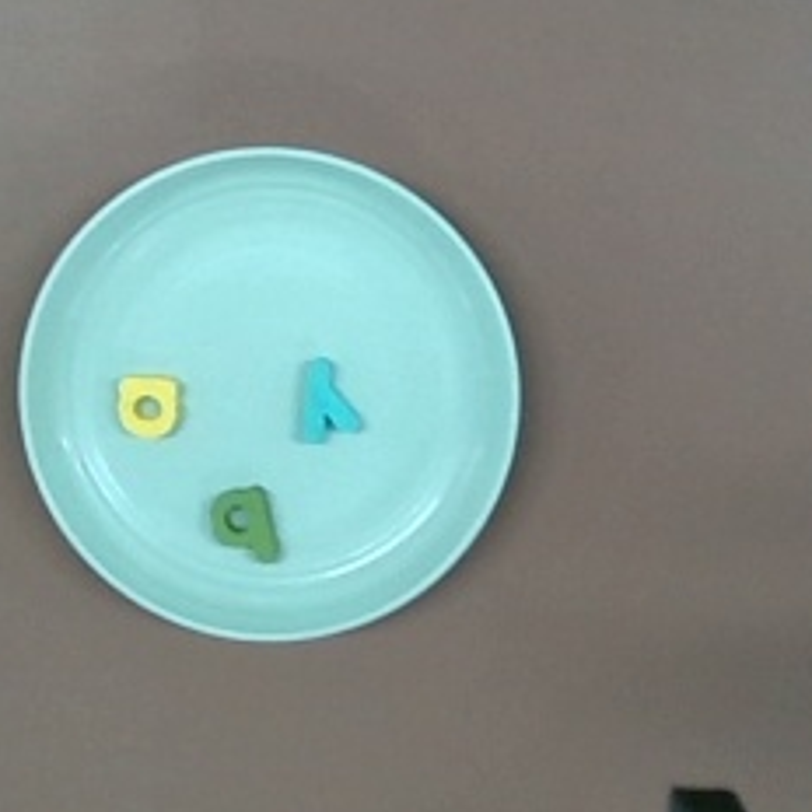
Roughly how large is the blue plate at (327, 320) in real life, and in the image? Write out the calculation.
Actual size ≈ 19.8 cm
Edges: (22, 393), (519, 393)
Size in the image = 519 - 22 = 497 px
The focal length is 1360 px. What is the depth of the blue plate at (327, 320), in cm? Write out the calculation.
Distance from the camera = focal length × actual size / size in the image = 1360 × 19.8 / 497 = 54.2 cm
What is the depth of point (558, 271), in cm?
55.3
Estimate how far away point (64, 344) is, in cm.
54.7
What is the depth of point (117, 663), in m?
0.578
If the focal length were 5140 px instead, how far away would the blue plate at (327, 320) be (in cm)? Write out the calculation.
Distance from the camera = focal length × actual size / size in the image = 5140 × 19.8 / 497 = 204.8 cm
